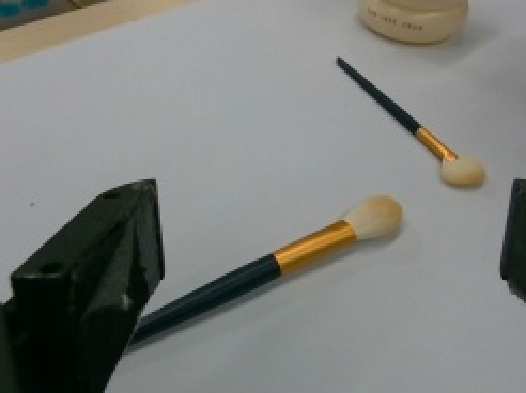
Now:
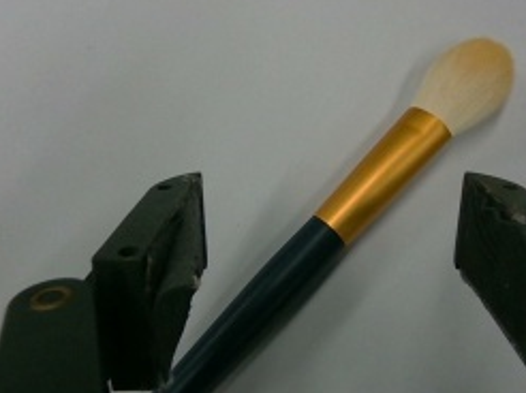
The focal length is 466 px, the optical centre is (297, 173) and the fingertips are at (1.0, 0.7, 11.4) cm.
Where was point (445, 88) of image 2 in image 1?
[357, 212]
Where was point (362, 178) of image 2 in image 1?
[302, 242]
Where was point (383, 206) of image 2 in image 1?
[310, 261]
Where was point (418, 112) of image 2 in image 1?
[342, 221]
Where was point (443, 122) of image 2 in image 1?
[353, 229]
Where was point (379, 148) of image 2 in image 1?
[315, 233]
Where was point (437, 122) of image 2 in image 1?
[350, 228]
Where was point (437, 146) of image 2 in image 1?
[348, 240]
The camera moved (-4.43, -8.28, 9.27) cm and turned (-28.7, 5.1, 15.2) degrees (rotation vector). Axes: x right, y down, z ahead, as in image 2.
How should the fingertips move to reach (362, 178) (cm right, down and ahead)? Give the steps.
Same point in image 1: (302, 242)
Lens distortion: small
With the camera's turn undone = (302, 242) rotated by (28.7, -5.1, -15.2) degrees = (245, 5)
Parallax in y = 5 - 178 = -173 px
Pixels from centre = 5 - 173 = -168 px
Depth = (focal length × move down - pixels from centre × move ahead) / parallax = (466 × (-8.28) - (-168) × 9.27) / (-173) = (-3858.48 - (-1557.36)) / (-173) = -2301.12 / (-173) = 13.3 cm
Right of the camera = (x - centre x) × depth / focal length = (362 - 297) × 13.3 / 466 = 1.9 cm
Down from the camera = (y - centre y) × depth / focal length = (178 - 173) × 13.3 / 466 = 0.1 cm
From the fingertips = (right, down, depth) - fingertips = (1.9, 0.1, 13.3) - (1.0, 0.7, 11.4) = (0.9, -0.6, 1.9) cm
Between the fingers? no
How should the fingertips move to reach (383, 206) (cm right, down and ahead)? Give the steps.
Same point in image 1: (310, 261)
Lens distortion: small
With the camera's turn undone = (310, 261) rotated by (28.7, -5.1, -15.2) degrees = (259, 23)
Parallax in y = 23 - 206 = -183 px
Pixels from centre = 23 - 173 = -150 px
Depth = (focal length × move down - pixels from centre × move ahead) / parallax = (466 × (-8.28) - (-150) × 9.27) / (-183) = (-3858.48 - (-1390.5)) / (-183) = -2467.98 / (-183) = 13.5 cm
Right of the camera = (x - centre x) × depth / focal length = (383 - 297) × 13.5 / 466 = 2.5 cm
Down from the camera = (y - centre y) × depth / focal length = (206 - 173) × 13.5 / 466 = 1.0 cm
From the fingertips = (right, down, depth) - fingertips = (2.5, 1.0, 13.5) - (1.0, 0.7, 11.4) = (1.5, 0.3, 2.1) cm
Between the fingers? no
